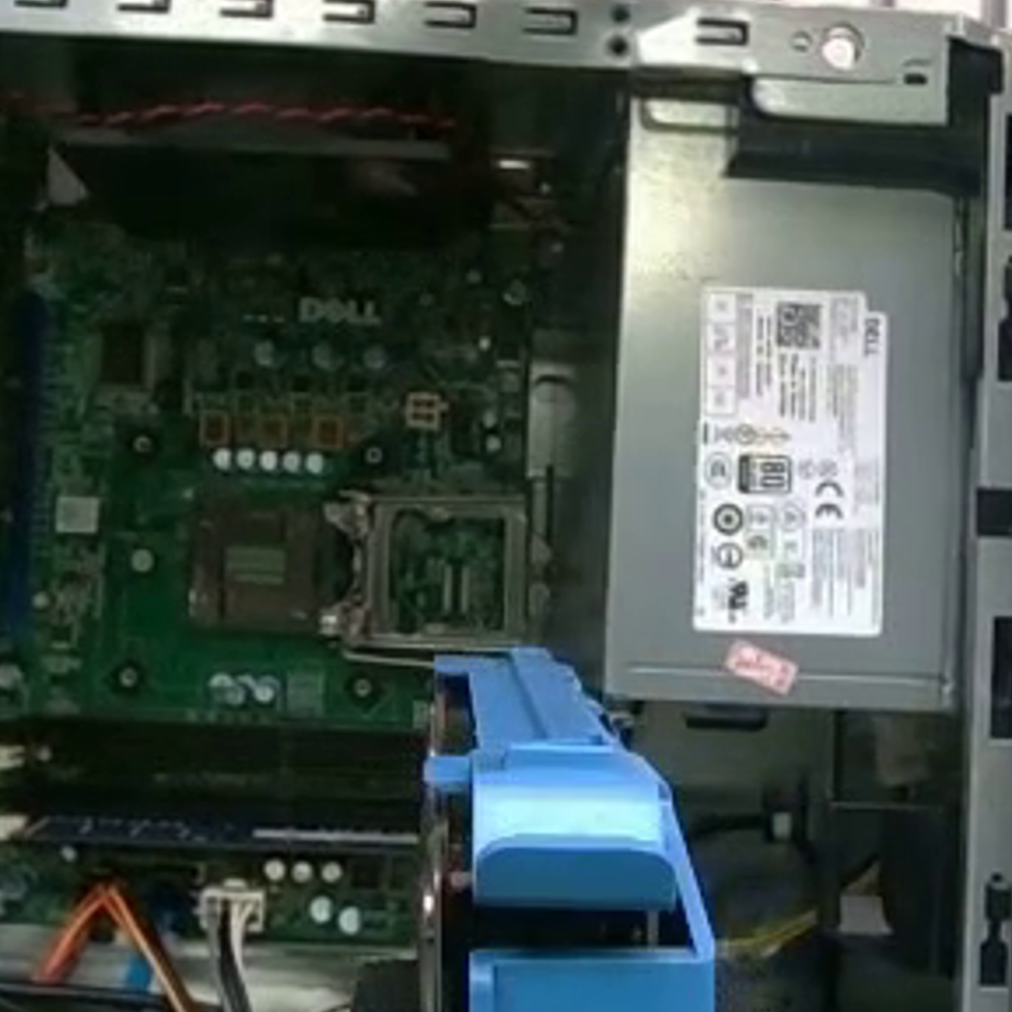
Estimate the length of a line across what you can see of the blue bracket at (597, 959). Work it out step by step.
Physical size ≈ 2.1 cm
Edges: (472, 970), (713, 950)
Size in the image = √((713 − 472)² + (970 − 950)²) = 242 px
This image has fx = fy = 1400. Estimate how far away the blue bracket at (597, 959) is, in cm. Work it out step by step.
Depth = focal length × physical size ÷ size in the image = 1400 × 2.1 ÷ 242 = 12.1 cm
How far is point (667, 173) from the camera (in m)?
0.31
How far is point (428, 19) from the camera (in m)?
0.30
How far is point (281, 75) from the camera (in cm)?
30.7
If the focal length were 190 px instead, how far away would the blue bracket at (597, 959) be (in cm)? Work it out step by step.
Depth = focal length × physical size ÷ size in the image = 190 × 2.1 ÷ 242 = 1.6 cm
